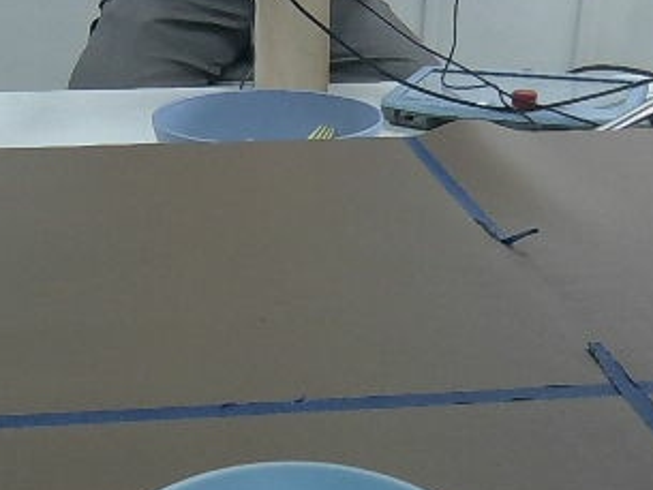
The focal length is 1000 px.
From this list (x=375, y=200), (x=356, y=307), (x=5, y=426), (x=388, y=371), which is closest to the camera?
(x=5, y=426)

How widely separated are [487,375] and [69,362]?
179mm

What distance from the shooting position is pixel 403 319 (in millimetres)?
472

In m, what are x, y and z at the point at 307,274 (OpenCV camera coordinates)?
(-0.010, 0.016, 0.519)

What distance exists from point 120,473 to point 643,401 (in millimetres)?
211

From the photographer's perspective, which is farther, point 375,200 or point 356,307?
point 375,200

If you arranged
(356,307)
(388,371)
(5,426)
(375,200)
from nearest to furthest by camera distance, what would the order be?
1. (5,426)
2. (388,371)
3. (356,307)
4. (375,200)

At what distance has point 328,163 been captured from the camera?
70.7 cm

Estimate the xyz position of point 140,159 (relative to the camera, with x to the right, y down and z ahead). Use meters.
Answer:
(-0.132, -0.060, 0.712)

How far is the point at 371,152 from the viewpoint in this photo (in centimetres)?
73.7

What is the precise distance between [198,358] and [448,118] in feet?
2.63

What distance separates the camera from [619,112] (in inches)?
45.86

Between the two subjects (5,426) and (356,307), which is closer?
(5,426)

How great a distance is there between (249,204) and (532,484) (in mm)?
321

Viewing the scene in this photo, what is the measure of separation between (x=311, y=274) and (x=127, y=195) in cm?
17.1

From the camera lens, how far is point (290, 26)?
1319 millimetres

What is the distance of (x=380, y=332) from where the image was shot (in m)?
0.46

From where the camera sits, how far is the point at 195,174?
0.68 m

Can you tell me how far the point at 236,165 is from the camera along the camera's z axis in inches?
27.70

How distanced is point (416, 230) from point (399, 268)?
0.06 metres

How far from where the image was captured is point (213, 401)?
1.299 feet

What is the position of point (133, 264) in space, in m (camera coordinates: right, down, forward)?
(-0.103, 0.010, 0.527)
